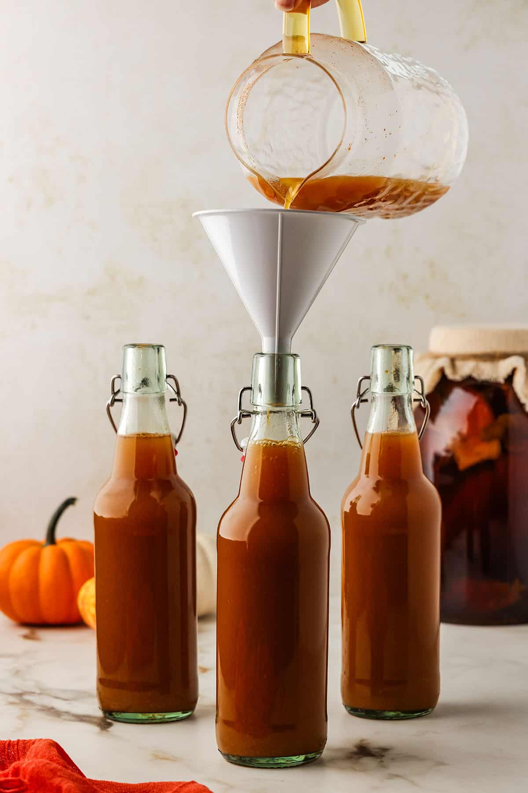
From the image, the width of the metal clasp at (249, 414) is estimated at 5.4 cm.
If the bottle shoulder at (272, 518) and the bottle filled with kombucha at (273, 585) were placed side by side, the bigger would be the bottle filled with kombucha.
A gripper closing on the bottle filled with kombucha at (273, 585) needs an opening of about 6.7 cm.
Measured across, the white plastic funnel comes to 9.2 cm.
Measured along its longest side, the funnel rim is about 11.1 cm.
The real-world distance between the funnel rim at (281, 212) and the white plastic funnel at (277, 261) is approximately 3.4 cm.
